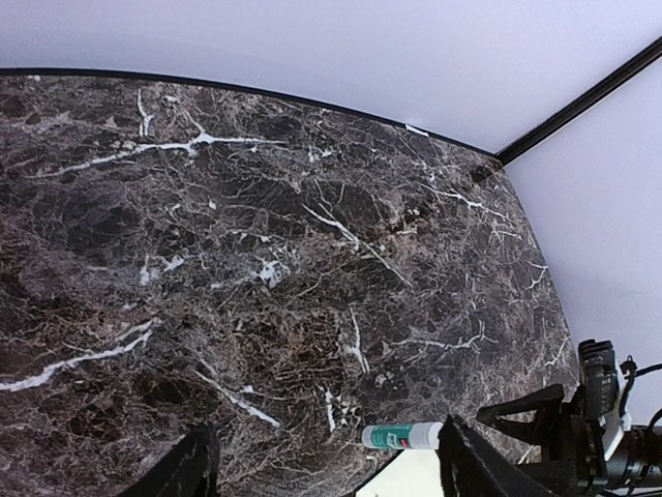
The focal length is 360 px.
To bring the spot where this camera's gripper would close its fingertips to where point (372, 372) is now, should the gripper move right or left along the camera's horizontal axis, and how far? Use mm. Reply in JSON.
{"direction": "right", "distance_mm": 50}

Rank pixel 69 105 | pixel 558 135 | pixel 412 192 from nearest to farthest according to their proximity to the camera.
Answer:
1. pixel 69 105
2. pixel 412 192
3. pixel 558 135

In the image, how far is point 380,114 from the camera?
581 mm

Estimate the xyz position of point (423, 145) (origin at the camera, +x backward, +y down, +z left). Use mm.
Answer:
(-608, -189, -184)

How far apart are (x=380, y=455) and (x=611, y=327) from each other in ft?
2.383

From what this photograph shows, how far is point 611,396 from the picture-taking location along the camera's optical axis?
0.164 metres

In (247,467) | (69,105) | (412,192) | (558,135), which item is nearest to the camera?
(247,467)

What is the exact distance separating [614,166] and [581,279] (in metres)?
0.290

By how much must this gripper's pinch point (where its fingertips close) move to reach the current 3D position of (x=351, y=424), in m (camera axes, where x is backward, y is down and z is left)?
(-0.220, 0.112, -0.025)

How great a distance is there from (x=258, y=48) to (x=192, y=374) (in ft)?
1.223

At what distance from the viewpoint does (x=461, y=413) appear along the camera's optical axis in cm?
39.3

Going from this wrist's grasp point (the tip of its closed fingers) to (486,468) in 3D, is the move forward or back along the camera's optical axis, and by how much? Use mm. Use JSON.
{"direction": "back", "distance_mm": 31}

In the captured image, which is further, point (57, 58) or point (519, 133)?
point (519, 133)

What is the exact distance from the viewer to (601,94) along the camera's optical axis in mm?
618

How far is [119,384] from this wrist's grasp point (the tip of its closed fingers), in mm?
208

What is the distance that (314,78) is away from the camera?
465mm

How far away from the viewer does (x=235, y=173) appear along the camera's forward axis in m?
0.361

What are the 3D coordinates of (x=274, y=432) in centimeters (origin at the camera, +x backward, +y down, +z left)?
(-27.3, 15.4, 4.0)

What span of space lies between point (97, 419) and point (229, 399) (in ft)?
0.355

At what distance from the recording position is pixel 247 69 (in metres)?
0.416

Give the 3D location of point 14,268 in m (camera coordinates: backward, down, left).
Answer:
(-0.207, 0.015, 0.243)

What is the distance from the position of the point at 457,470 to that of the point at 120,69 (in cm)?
47.0

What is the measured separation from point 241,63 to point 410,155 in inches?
12.07

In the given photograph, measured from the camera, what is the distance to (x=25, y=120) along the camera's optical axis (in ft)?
0.815

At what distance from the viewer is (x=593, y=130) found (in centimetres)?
66.8

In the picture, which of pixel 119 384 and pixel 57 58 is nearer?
pixel 119 384
